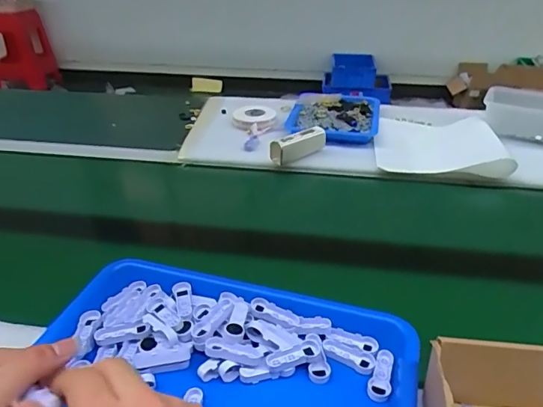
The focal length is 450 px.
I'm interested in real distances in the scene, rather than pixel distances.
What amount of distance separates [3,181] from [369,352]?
84.3cm

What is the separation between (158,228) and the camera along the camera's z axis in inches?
25.29

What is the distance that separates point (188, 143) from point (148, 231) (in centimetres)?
38.4

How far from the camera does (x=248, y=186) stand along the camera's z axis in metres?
0.811

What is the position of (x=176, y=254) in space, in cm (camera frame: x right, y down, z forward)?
(-12.6, 6.8, 59.5)

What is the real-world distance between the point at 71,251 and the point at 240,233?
0.252 meters

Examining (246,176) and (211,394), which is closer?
(211,394)

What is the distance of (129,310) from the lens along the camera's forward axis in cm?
45.2

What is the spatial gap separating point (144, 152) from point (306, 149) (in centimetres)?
30.7

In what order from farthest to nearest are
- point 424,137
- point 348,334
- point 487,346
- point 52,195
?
point 52,195 > point 424,137 > point 348,334 > point 487,346

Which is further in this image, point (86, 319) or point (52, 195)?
point (52, 195)

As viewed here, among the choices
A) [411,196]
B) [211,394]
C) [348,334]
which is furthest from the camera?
[411,196]

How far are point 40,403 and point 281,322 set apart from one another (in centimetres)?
22.5

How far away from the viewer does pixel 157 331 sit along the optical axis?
1.391ft

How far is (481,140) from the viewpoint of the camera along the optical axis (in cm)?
78.3

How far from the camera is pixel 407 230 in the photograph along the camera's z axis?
789 millimetres

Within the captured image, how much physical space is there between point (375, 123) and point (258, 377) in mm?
594

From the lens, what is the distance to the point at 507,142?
0.866m

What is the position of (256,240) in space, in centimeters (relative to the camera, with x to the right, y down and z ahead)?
(-2.1, 5.1, 61.3)

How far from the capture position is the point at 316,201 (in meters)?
0.789

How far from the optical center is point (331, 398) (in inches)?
15.26

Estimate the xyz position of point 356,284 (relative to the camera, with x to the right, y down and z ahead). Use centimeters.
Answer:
(10.6, 10.2, 56.4)
